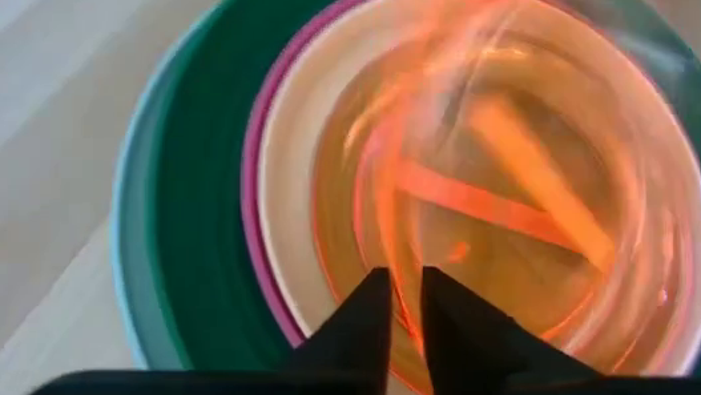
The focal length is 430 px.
| 3D distance between the spot at pixel <92, 36> and the small orange plate at <515, 182> | 18.9 centimetres |
| nearest to cam (the small orange plate at <515, 182>|the spot at pixel <627, 5>) | the small orange plate at <515, 182> |
| camera-to-spot at pixel <92, 36> distance | 18.8 centimetres |
| the spot at pixel <152, 309> distance from viewpoint | 13.3 centimetres |
